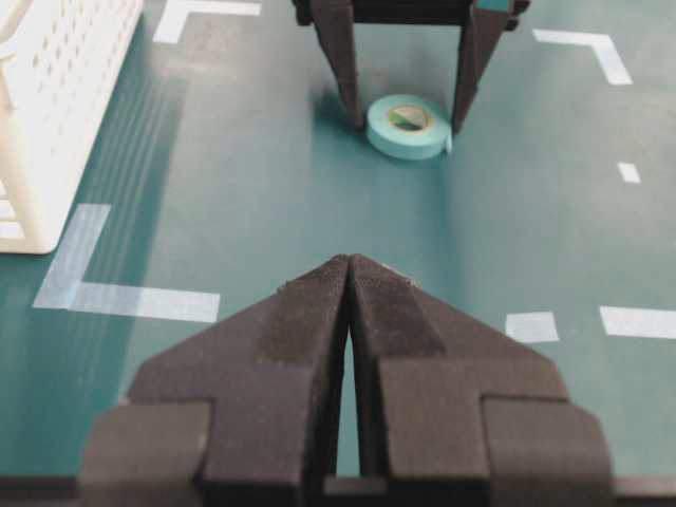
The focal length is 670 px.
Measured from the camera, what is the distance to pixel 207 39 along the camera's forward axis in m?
0.485

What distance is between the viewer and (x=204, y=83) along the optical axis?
44.8 centimetres

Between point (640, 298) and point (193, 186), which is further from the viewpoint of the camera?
point (193, 186)

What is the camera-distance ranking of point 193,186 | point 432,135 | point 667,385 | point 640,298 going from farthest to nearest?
1. point 432,135
2. point 193,186
3. point 640,298
4. point 667,385

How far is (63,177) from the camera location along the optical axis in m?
0.341

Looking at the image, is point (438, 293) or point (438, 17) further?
point (438, 17)

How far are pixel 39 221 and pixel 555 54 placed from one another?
390 millimetres

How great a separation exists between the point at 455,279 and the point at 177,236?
0.482 feet

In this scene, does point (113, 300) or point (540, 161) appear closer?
point (113, 300)

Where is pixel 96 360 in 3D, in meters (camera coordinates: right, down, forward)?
(-0.102, 0.050, 0.298)

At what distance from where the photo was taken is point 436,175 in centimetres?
40.4

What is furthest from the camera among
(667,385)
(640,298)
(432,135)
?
(432,135)

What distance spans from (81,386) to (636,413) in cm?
24.7

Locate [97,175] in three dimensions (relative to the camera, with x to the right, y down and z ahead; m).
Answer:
(-0.129, -0.041, 0.379)

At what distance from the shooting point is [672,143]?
447 millimetres

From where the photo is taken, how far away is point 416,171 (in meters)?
0.405

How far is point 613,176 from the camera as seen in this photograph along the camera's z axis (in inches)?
16.41

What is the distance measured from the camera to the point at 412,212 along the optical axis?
0.380 metres

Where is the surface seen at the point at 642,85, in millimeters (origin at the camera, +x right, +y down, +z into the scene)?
(233, -121, 493)

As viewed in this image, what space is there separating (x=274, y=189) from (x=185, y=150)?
0.203ft

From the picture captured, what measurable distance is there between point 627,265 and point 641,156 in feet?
0.342

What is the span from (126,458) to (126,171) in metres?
0.337

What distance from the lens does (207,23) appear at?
1.642ft
